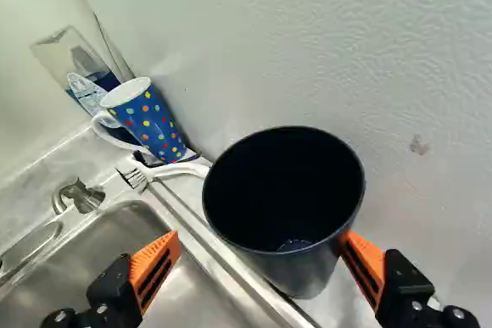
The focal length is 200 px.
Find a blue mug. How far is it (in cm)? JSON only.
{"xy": [135, 103], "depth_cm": 31.0}
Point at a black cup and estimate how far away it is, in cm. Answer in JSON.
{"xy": [284, 191], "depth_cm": 16.8}
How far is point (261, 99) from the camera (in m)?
0.175
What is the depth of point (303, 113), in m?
0.151
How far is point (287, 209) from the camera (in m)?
0.183
